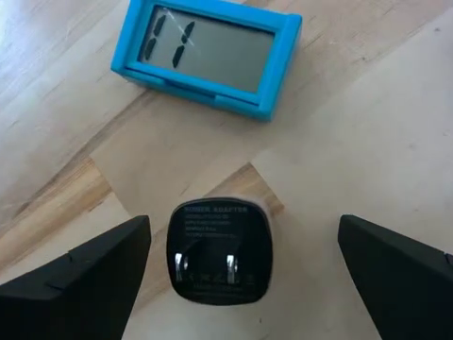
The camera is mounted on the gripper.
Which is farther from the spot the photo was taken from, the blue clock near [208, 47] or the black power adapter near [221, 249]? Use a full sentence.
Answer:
Depth comparison of the blue clock near [208, 47] and the black power adapter near [221, 249]: the farther is the blue clock.
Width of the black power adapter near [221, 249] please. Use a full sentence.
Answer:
From the image, the width of the black power adapter near [221, 249] is estimated at 2.9 cm.
